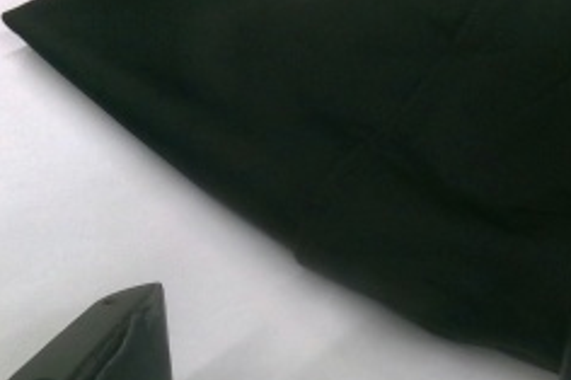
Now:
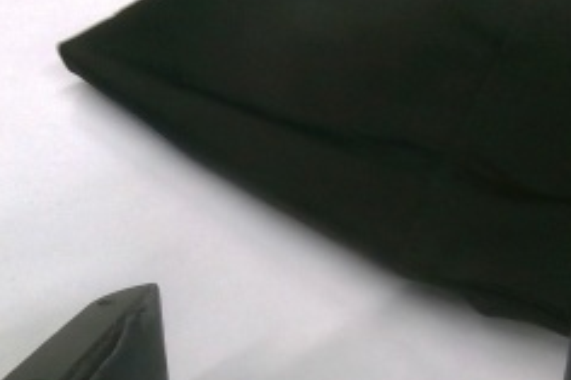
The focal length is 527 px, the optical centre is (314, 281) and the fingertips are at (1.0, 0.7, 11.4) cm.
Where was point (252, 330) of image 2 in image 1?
[237, 329]
